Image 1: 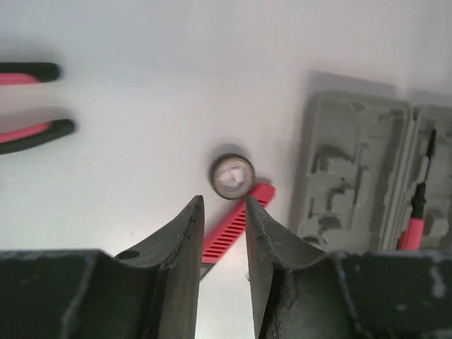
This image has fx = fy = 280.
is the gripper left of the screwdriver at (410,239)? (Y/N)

Y.

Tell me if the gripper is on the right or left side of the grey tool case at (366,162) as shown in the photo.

Left.

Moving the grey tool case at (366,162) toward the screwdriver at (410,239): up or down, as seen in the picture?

Down.

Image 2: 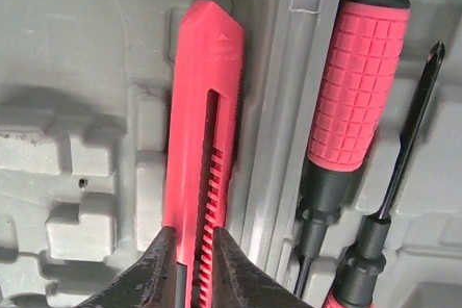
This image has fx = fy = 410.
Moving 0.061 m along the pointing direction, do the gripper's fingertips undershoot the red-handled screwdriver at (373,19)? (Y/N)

N.

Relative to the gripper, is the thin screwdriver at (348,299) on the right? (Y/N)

Y.

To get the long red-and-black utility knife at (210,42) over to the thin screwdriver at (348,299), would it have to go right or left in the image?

Right.

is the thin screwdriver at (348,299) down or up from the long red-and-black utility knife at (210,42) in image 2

Down.

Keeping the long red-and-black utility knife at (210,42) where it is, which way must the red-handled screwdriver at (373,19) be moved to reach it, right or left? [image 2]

Left.

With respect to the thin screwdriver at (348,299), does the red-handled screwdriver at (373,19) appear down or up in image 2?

Up.

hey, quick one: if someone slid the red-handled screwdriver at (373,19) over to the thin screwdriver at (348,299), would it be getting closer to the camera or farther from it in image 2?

Farther.

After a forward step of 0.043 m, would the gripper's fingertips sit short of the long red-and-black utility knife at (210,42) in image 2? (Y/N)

N.

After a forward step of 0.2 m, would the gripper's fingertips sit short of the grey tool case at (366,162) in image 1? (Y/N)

N.

